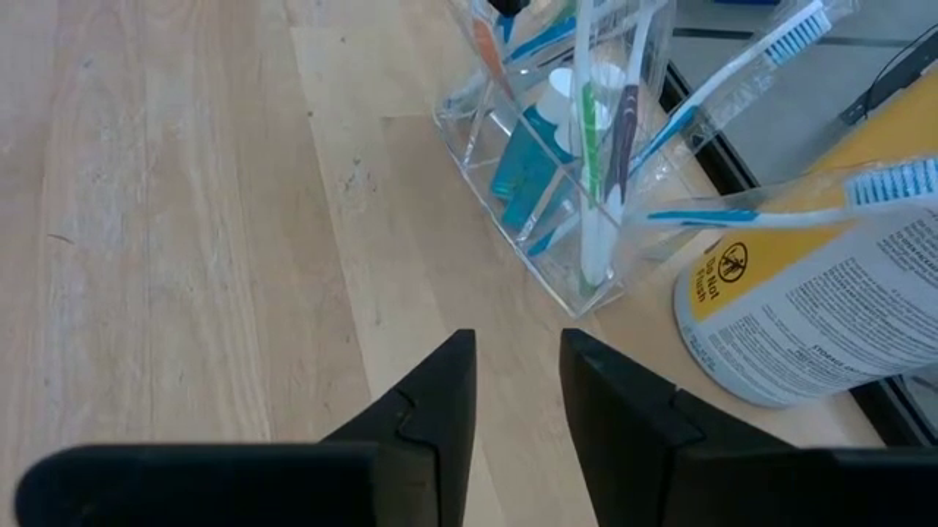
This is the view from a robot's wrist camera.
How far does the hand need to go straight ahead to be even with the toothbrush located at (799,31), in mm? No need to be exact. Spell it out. One hundred sixty-nine millimetres
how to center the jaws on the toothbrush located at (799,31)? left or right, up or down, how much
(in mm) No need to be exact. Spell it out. Right one hundred fifty-five millimetres; up eighty-four millimetres
